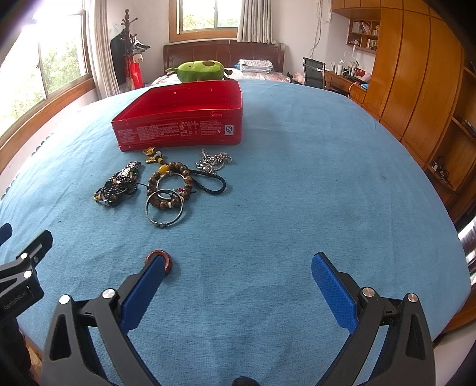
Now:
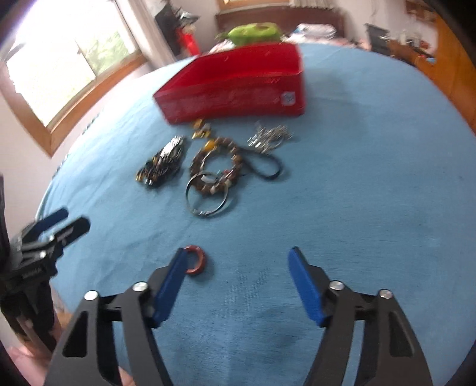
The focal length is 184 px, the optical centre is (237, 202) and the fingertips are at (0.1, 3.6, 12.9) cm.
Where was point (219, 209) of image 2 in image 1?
[177, 219]
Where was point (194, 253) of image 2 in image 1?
[162, 256]
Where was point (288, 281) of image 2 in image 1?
[245, 269]
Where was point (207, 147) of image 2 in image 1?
[161, 170]
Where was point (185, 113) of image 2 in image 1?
[139, 140]
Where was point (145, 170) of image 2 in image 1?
[105, 189]
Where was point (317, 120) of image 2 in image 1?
[251, 147]
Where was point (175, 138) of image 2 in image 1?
[130, 162]
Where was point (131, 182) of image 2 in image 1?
[89, 202]
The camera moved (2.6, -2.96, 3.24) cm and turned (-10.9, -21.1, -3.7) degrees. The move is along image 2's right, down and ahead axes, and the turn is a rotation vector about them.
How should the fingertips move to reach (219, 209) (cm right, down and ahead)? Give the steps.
In image 1: (177, 219)
Lens distortion: too large to triangulate
Depth by eye ≈ 18.5 cm
Right of the camera = (x − centre x) × depth ÷ focal length = (219 − 237) × 18.5 ÷ 184 = -1.8 cm
Down from the camera = (y − centre y) × depth ÷ focal length = (209 − 202) × 18.5 ÷ 184 = 0.7 cm
From the fingertips = (right, down, depth) − fingertips = (-1.8, 0.7, 18.5) − (0.1, 3.6, 12.9) = (-1.9, -2.9, 5.6) cm
Between the fingers? no
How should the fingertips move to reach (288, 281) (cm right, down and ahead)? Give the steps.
In image 1: (245, 269)
Lens distortion: too large to triangulate
Depth by eye ≈ 13.6 cm
Right of the camera ≈ 4.2 cm
Down from the camera ≈ 6.5 cm
From the fingertips = (right, down, depth) − fingertips = (4.2, 6.5, 13.6) − (0.1, 3.6, 12.9) = (4.1, 2.9, 0.7) cm
Between the fingers? no
